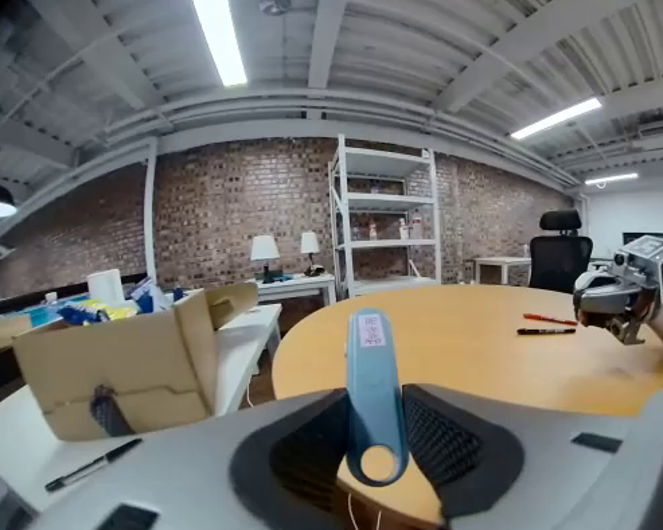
**From the camera's point of view, which is nearer: the spot at (x=414, y=359) or the flat blue stick at (x=373, y=380)? Answer in a sentence.**
Comparing the spot at (x=414, y=359) and the flat blue stick at (x=373, y=380), the smaller distance from the camera belongs to the flat blue stick at (x=373, y=380).

**What's the depth of the spot at (x=186, y=253) in this frame? Answer in a sentence.**
The camera sees the spot at (x=186, y=253) at a depth of 6.9 feet.

**I want to know how far the spot at (x=211, y=162) is from the camera. Answer in a sentence.**
The image puts the spot at (x=211, y=162) at a depth of 6.9 feet.

**Which is more close to camera, the spot at (x=289, y=303) or the spot at (x=496, y=211)? Answer in a sentence.**
Of the spot at (x=289, y=303) and the spot at (x=496, y=211), the lower depth value goes to the spot at (x=289, y=303).

**What's the distance from my viewpoint to the spot at (x=370, y=268)? Answer in a sentence.**
Looking through the camera, the spot at (x=370, y=268) is about 7.9 feet away.

**Let me know whether the spot at (x=377, y=252) is farther from the camera than 4 feet.**
yes

**So how far is the spot at (x=186, y=253) from the flat blue stick at (x=373, y=380)? Answer in a sentence.**
The distance separating the spot at (x=186, y=253) and the flat blue stick at (x=373, y=380) is roughly 8.6 feet.

